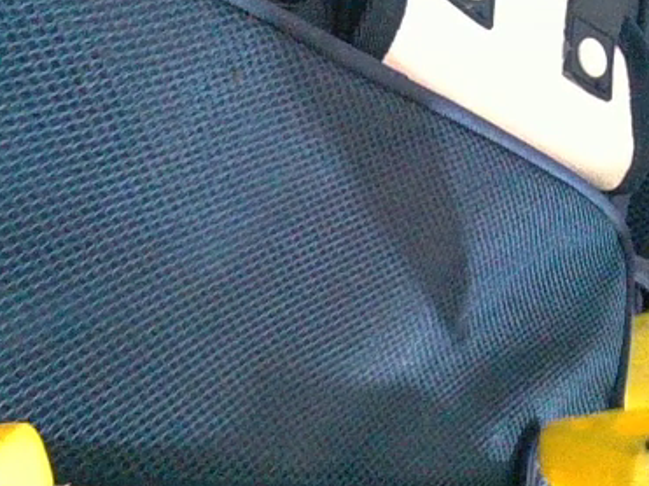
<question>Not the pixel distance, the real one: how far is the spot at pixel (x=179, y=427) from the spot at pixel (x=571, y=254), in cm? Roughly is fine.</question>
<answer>12 cm</answer>
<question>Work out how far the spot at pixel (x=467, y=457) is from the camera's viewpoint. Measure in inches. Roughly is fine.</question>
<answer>7 in</answer>
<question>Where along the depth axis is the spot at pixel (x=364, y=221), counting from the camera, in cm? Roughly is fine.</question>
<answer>15 cm</answer>
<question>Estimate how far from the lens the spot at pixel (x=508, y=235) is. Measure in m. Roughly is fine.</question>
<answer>0.18 m</answer>
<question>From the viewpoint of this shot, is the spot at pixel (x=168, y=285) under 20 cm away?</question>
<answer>yes</answer>
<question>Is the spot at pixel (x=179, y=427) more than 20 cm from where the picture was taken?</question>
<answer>no</answer>
